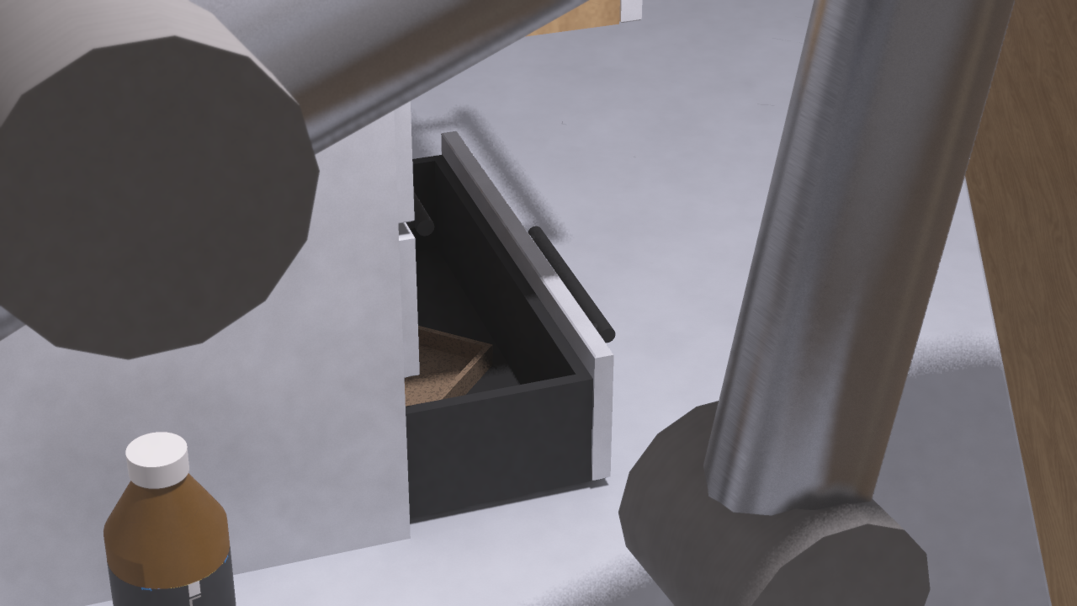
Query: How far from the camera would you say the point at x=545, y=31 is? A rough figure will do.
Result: 40 inches
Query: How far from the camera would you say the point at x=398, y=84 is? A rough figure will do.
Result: 25 inches
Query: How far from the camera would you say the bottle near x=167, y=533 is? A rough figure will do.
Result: 38 inches
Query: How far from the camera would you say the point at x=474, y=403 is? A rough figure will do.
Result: 44 inches
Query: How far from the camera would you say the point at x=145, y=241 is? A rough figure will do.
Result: 23 inches
